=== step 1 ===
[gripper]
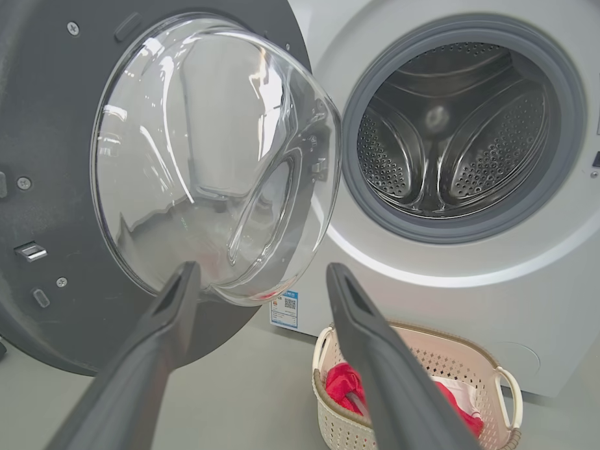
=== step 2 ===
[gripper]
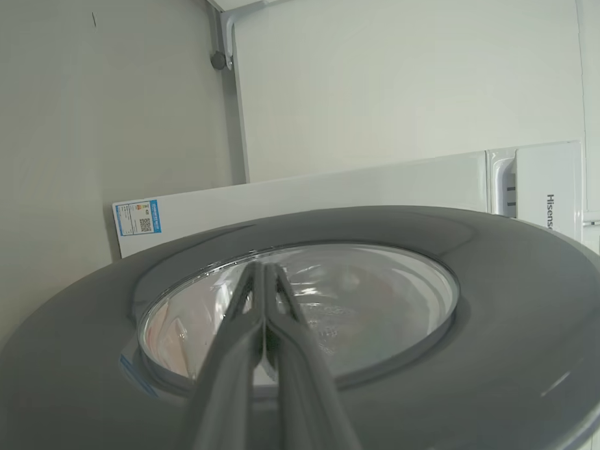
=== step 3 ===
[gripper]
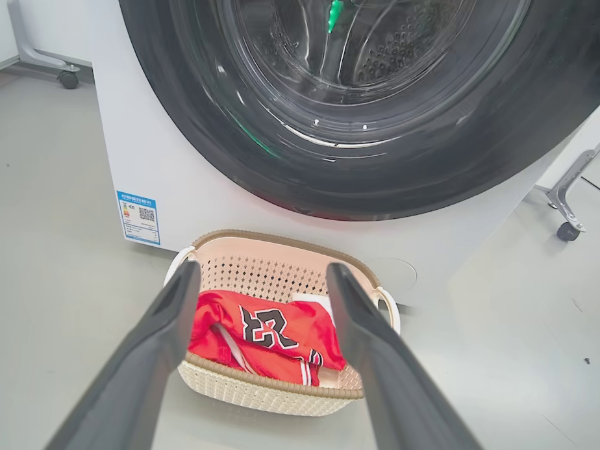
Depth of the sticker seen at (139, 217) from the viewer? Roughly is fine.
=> Approx. 520 millimetres.
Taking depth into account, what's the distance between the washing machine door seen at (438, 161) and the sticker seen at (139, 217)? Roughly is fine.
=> Approx. 456 millimetres.
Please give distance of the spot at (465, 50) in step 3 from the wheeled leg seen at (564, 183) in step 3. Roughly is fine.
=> Approx. 958 millimetres.
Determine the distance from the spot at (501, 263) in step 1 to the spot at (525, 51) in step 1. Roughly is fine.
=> Approx. 308 millimetres.
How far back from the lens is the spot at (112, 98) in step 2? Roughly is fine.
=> Approx. 671 millimetres.
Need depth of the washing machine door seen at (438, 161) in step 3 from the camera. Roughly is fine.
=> Approx. 379 millimetres.
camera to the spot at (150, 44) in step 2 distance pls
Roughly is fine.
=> Approx. 816 millimetres.
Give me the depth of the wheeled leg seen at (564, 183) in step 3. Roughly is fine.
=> Approx. 1050 millimetres.
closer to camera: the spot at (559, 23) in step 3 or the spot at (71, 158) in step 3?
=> The spot at (559, 23) in step 3.
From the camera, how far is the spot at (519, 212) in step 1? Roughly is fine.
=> Approx. 503 millimetres.
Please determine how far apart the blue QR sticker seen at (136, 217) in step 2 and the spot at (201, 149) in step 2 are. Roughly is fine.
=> Approx. 469 millimetres.
